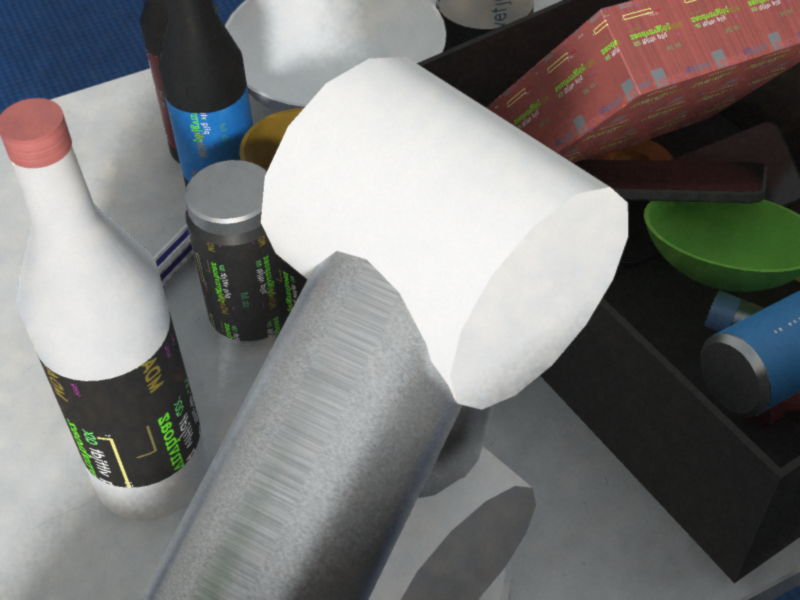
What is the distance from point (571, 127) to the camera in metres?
0.750

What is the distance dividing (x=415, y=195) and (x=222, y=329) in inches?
15.69

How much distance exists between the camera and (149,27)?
2.779 ft

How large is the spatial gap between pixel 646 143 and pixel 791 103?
114 mm

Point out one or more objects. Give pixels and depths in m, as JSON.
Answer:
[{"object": "bottle", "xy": [102, 329], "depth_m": 0.587}]

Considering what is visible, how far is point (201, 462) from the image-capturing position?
73.0 centimetres

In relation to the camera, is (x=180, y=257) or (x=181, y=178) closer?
(x=180, y=257)

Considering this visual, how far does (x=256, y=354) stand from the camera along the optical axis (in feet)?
2.669

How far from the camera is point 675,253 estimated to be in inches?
28.26

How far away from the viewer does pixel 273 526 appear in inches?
16.75

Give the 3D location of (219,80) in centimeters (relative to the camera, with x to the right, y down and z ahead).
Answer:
(-12.6, -15.4, 79.5)

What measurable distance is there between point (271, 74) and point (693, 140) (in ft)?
1.209

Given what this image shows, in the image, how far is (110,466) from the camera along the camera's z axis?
2.232 feet

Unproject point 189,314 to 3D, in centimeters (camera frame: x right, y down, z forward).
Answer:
(-15.5, 1.1, 83.9)

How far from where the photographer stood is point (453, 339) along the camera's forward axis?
16.97 inches

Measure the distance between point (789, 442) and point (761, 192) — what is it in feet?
0.545

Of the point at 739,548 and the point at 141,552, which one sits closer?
the point at 739,548

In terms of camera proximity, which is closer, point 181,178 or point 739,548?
point 739,548
